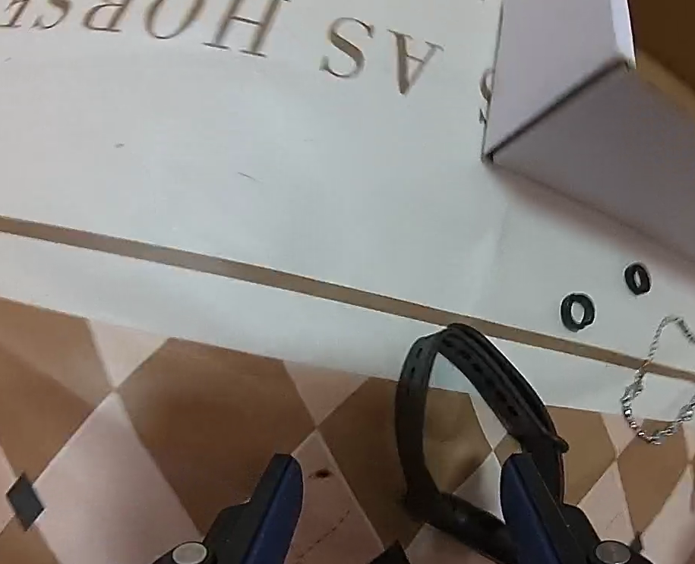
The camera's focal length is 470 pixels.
The camera sees the surface at (487,120) at a depth of 6.4 inches.
The distance between the lens and the surface at (221,435) is 5.0 inches.
From the viewpoint of this photo, the surface at (321,316) is 5.4 inches away.
